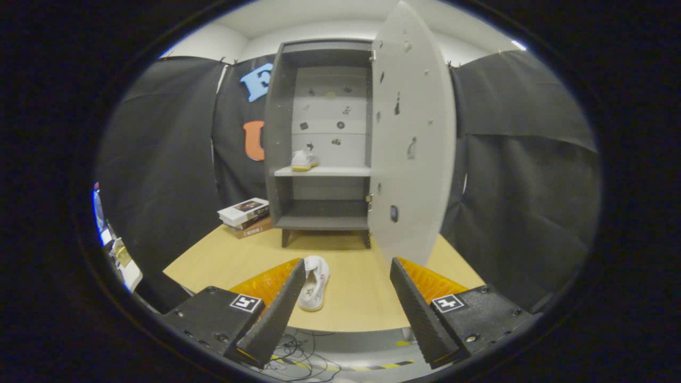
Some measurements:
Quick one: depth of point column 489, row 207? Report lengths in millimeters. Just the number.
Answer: 820
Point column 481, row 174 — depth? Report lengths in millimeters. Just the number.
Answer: 876
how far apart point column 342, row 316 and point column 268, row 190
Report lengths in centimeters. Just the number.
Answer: 48.2
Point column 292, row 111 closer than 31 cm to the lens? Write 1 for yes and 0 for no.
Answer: 0
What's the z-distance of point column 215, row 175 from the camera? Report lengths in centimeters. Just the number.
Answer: 93.3
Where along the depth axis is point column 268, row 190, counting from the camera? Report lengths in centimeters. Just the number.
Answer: 53.4
